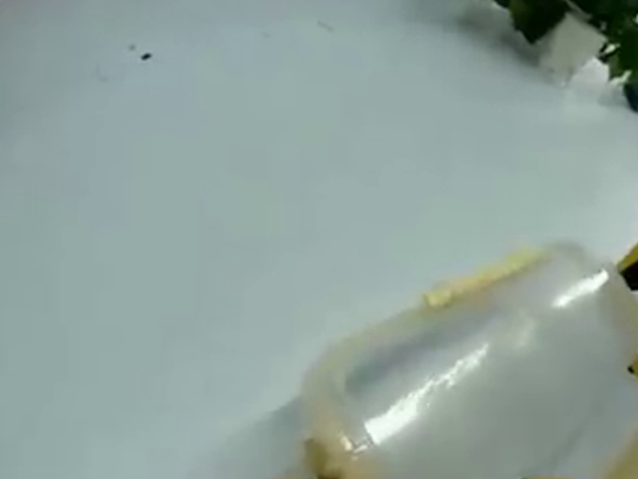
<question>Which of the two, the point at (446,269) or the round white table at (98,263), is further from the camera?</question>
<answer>The point at (446,269).</answer>
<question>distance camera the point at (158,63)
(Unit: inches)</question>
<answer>13.3 inches.</answer>
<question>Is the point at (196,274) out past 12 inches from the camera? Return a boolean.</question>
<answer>False</answer>
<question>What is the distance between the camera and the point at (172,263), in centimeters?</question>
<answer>21.8 centimeters.</answer>
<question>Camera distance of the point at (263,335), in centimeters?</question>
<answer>20.1 centimeters.</answer>
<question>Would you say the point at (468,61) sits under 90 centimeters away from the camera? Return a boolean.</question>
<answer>True</answer>
